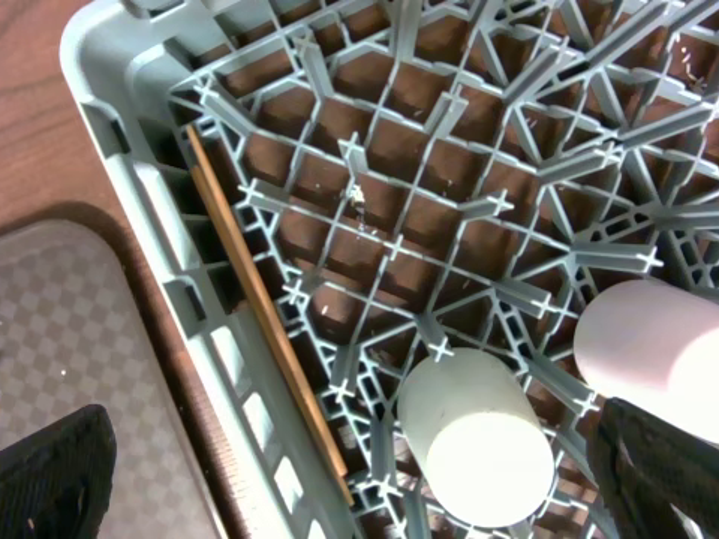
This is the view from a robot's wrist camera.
hand-cam up/down offset from the gripper axis to the white cup located at (480, 448)	down: 95 millimeters
fingertip-to-grey rack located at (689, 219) distance	274 millimeters
the white cup located at (480, 448) offset from gripper (L/R)	right: 61 millimeters
